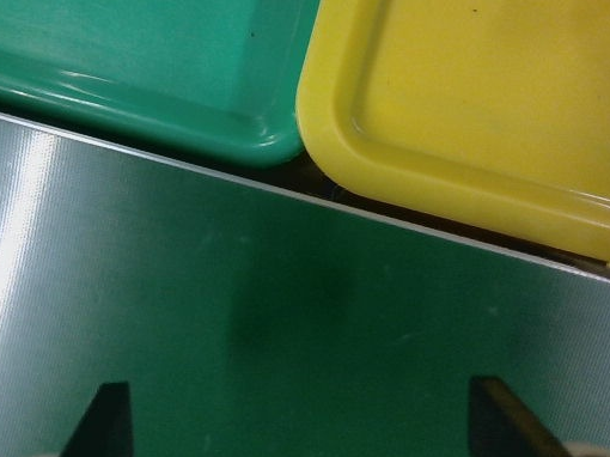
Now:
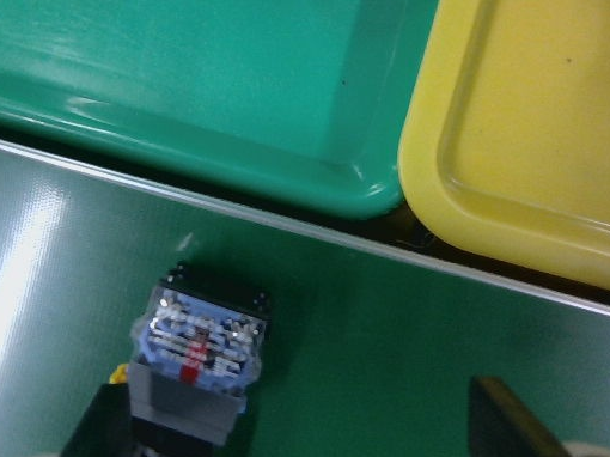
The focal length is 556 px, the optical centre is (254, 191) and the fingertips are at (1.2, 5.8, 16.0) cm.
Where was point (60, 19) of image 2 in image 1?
out of view
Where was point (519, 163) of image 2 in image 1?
[427, 115]
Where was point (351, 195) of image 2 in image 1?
[252, 143]
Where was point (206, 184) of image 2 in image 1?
[124, 137]
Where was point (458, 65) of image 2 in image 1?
[354, 9]
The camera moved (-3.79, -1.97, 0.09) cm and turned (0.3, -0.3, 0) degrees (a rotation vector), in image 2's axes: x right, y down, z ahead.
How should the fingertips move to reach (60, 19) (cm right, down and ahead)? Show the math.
In image 1: out of view, so can't triangulate
Estimated depth ~ 24.6 cm
Right of the camera = (x - centre x) * depth / focal length = (60 - 254) * 24.6 / 556 = -8.6 cm
Down from the camera = (y - centre y) * depth / focal length = (19 - 191) * 24.6 / 556 = -7.6 cm
From the fingertips = (right, down, depth) - fingertips = (-8.6, -7.6, 24.6) - (1.2, 5.8, 16.0) = (-9.8, -13.4, 8.6) cm
Between the fingers? no
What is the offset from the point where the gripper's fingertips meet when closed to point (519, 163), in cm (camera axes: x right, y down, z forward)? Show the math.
In image 1: (427, 115)
Lens distortion: small
Without the rotation = (427, 115) rotated by (-0.3, 0.3, 0) degrees = (430, 118)
Parallax in x = 430 - 519 = -89 px
Pixels from centre = 430 - 254 = 176 px
Depth = (focal length * move right - pixels from centre * move ahead) / parallax = (556 * (-3.79) - 176 * 0.09) / (-89) = (-2107.24 - 15.84) / (-89) = -2123.08 / (-89) = 23.9 cm
Right of the camera = (x - centre x) * depth / focal length = (519 - 254) * 23.9 / 556 = 11.4 cm
Down from the camera = (y - centre y) * depth / focal length = (163 - 191) * 23.9 / 556 = -1.2 cm
From the fingertips = (right, down, depth) - fingertips = (11.4, -1.2, 23.9) - (1.2, 5.8, 16.0) = (10.2, -7.0, 7.9) cm
Between the fingers? no
